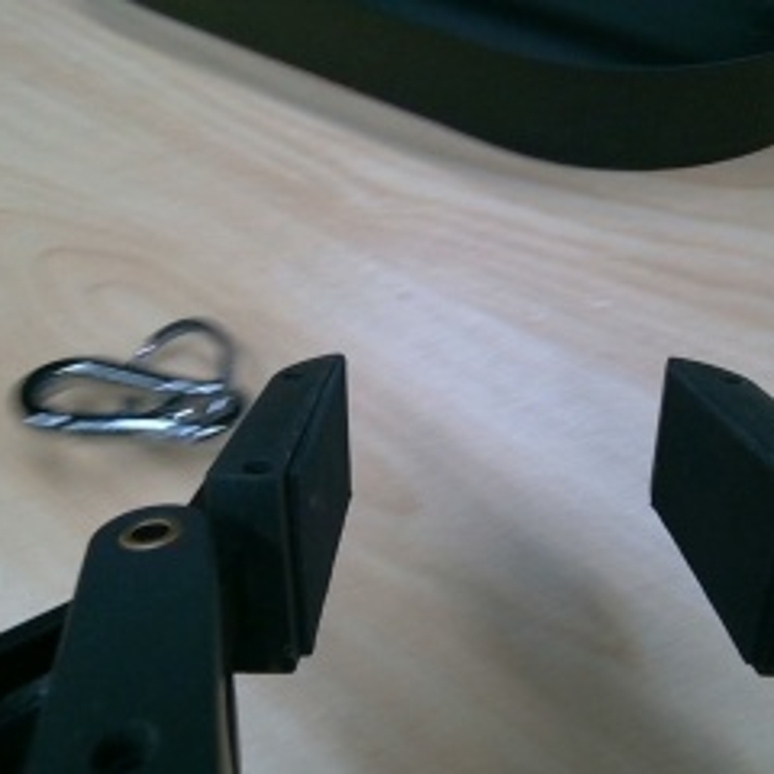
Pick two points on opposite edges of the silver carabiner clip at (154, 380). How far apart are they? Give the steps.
Physical span ≈ 4.2 cm
Edges: (24, 380), (227, 380)
Span in pixels = 227 - 24 = 203 px
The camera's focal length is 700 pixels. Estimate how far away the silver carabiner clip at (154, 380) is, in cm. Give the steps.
Distance from the camera = focal length · physical span / span in pixels = 700 · 4.2 / 203 = 14.5 cm
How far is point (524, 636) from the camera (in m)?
0.13
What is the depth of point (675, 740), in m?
0.12
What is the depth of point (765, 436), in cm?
7.7
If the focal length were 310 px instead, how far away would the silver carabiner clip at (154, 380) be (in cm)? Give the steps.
Distance from the camera = focal length · physical span / span in pixels = 310 · 4.2 / 203 = 6.4 cm
